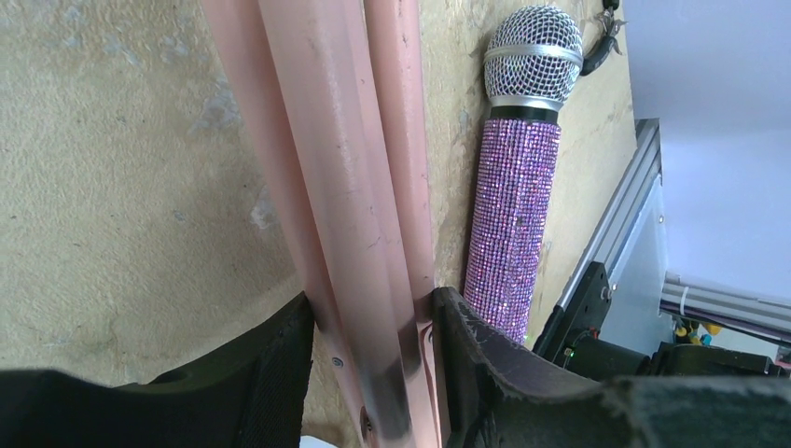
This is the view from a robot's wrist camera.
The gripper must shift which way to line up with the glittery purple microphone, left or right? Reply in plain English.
With respect to the fingers, the glittery purple microphone is located on the right.
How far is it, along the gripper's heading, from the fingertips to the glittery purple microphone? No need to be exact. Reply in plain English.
Moving straight along its axis, the tool tip reaches the level of the glittery purple microphone after 11 centimeters.
